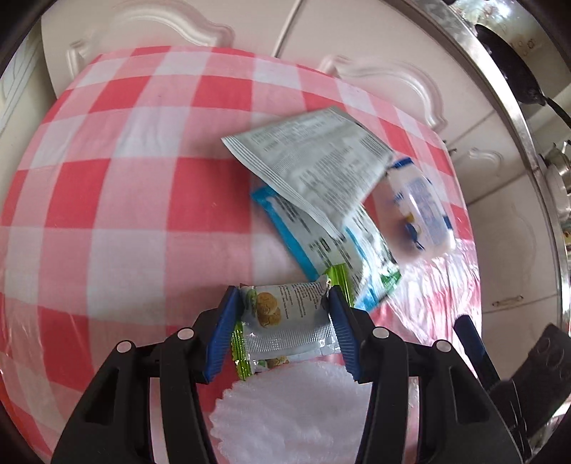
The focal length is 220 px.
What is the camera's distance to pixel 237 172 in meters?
0.150

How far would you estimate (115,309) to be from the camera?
0.096 meters

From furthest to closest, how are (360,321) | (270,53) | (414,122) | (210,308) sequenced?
(414,122) > (270,53) > (210,308) > (360,321)

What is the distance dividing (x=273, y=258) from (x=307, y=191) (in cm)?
4.8

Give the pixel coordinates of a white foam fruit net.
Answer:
(293, 403)

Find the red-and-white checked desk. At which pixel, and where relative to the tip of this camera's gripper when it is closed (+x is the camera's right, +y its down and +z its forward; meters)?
[125,178], offset (-0.113, -0.075, -0.011)

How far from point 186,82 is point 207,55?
2.67 inches

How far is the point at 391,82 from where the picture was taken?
251 millimetres

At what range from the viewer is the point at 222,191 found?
142mm

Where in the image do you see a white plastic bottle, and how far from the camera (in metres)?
(421, 211), 0.165 metres

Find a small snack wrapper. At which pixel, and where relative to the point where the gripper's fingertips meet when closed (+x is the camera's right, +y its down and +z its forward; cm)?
(289, 321), offset (0.2, 1.1, -1.8)

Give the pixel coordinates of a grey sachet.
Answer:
(311, 161)

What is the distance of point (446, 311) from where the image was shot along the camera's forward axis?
7.36 inches

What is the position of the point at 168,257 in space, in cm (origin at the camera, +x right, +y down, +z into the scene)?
(-7.1, 1.3, 11.8)

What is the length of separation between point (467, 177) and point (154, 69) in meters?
0.754

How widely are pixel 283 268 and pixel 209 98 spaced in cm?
16.3

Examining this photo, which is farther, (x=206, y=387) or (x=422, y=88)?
(x=422, y=88)

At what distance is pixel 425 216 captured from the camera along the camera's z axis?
0.163m

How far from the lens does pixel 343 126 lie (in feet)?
0.573

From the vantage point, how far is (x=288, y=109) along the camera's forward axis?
189 mm

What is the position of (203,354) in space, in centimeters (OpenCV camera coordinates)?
(-3.0, 4.2, 6.6)

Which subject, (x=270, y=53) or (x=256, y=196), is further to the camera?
(x=270, y=53)

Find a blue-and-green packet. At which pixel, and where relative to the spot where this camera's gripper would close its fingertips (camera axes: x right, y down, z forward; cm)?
[343, 261], offset (3.6, -1.9, 0.6)
